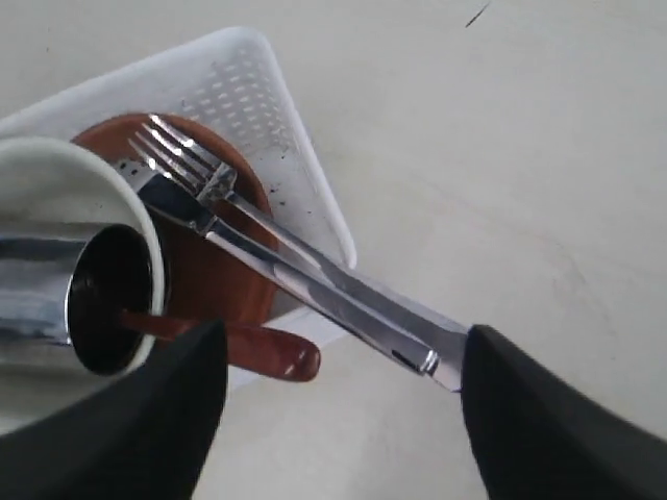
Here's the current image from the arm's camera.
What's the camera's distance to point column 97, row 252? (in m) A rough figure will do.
Approximately 0.22 meters.

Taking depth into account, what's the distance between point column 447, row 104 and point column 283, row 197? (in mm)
Roughly 115 millimeters.

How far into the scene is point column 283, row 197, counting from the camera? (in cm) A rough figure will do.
31 centimeters.

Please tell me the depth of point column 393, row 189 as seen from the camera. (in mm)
The depth is 300 millimeters.

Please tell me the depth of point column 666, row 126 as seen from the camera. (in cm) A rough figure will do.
Estimated at 28 centimeters.

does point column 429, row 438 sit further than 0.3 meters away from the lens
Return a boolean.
False

